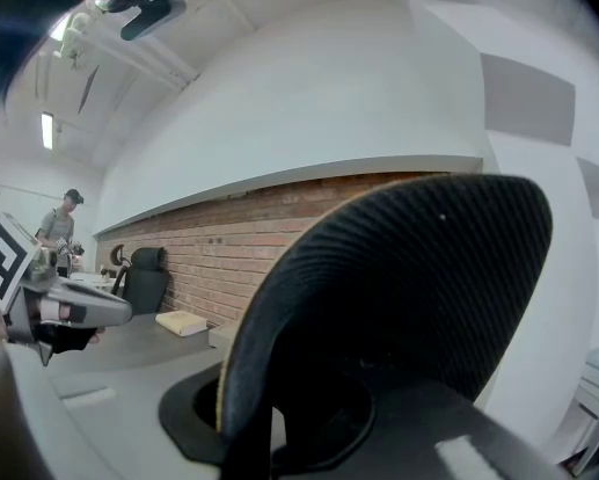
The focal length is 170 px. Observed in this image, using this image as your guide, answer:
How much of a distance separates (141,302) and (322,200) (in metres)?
1.284

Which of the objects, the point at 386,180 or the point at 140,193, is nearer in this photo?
the point at 386,180

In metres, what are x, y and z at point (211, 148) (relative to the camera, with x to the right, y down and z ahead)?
(-0.450, -0.493, 0.805)

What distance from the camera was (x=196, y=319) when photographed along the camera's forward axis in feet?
2.274

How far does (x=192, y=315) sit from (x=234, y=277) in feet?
1.008

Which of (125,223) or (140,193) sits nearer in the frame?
(140,193)

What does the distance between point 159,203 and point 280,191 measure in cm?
88.6

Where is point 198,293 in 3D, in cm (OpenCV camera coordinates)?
(-56.7, 30.2, 85.5)

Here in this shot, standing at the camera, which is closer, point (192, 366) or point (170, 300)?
point (192, 366)

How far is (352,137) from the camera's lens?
0.532 m

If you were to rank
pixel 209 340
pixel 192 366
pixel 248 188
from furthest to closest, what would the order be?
pixel 248 188 → pixel 209 340 → pixel 192 366

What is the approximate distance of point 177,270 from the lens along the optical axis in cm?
96.4

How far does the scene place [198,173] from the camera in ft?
2.669

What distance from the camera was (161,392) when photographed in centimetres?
24.8

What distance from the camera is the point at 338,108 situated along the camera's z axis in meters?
0.566

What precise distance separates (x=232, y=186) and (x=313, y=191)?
1.160 feet

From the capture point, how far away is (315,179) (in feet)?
2.332

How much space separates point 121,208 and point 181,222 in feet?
4.324

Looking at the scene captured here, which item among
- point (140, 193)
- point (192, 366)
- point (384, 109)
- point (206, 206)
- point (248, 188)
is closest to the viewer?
point (192, 366)

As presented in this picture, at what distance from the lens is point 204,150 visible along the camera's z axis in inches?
32.79

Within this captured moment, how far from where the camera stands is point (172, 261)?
1004 millimetres

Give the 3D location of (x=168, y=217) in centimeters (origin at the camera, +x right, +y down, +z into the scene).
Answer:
(-98.5, -19.2, 110.9)

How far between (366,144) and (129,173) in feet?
8.124
